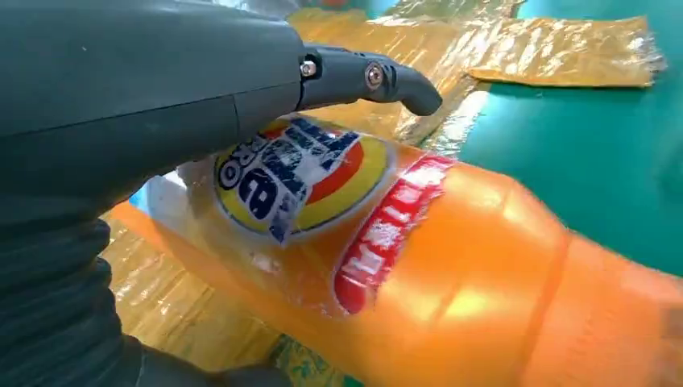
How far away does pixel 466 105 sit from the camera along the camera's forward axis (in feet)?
0.859

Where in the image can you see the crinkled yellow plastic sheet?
[564, 52]

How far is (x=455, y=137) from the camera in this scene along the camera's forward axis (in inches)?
9.36

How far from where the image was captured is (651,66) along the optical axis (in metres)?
0.253

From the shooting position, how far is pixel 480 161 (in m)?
0.218

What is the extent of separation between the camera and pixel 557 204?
0.182 metres

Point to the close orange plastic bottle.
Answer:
(451,274)

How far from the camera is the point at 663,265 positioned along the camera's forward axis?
0.148 meters

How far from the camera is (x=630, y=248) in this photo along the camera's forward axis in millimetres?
157

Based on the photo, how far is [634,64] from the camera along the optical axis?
0.256m
